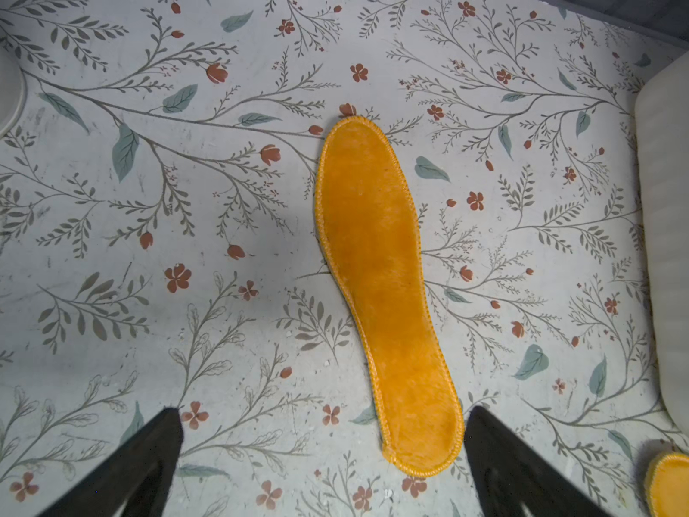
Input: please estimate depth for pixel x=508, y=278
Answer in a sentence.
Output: Pixel x=508, y=278 sits 0.246 m from the camera.
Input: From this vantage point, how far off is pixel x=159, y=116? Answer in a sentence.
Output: Pixel x=159, y=116 is at a depth of 0.200 m.
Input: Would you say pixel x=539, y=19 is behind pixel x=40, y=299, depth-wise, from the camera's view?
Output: Yes.
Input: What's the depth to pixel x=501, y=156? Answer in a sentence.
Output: The distance between the lens and pixel x=501, y=156 is 0.271 m.
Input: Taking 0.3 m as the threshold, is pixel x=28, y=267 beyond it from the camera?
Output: No.
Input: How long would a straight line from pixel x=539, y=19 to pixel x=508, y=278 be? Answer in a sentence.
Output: Taking depth into account, pixel x=539, y=19 and pixel x=508, y=278 are 0.277 m apart.
